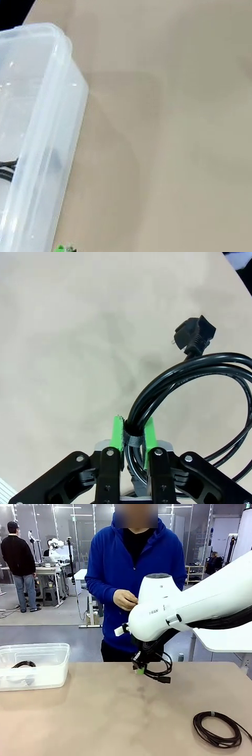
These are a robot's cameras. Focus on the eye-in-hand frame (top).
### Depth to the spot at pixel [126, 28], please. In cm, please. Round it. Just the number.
55

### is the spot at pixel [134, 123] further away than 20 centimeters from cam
Yes

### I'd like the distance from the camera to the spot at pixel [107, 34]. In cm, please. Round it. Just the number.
56

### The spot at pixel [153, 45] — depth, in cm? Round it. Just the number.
52

